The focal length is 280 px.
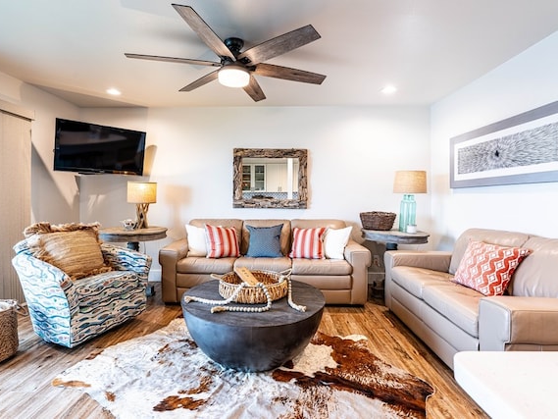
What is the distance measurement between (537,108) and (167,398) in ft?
11.2

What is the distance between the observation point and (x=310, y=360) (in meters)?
2.02

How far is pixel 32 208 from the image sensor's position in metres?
3.15

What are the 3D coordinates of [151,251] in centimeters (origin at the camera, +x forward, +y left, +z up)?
(393, 183, -60)

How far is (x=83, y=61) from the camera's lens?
2536 mm

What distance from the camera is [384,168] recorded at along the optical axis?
13.0ft

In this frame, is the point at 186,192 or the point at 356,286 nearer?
the point at 356,286

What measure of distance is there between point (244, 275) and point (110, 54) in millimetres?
2259

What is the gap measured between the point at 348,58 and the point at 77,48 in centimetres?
234

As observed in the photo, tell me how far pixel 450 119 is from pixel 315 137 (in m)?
1.65

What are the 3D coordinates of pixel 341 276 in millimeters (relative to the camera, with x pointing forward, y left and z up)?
(3046, -672, -718)

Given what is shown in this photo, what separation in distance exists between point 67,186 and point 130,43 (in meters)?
2.40

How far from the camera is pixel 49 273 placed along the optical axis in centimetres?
199

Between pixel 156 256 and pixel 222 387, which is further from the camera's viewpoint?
pixel 156 256

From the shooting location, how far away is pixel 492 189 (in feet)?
9.42

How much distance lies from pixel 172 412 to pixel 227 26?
8.16 feet

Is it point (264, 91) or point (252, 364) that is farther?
point (264, 91)

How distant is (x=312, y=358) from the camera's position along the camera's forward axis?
2.04 m

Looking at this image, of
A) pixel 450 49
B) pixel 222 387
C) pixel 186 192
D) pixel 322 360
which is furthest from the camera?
pixel 186 192

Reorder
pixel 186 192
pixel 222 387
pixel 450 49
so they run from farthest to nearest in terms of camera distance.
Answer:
pixel 186 192
pixel 450 49
pixel 222 387

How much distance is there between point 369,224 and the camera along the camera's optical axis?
358 cm

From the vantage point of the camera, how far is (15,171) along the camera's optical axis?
9.25ft

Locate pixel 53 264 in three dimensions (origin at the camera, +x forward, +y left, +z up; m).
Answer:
(2.22, 1.85, -0.45)
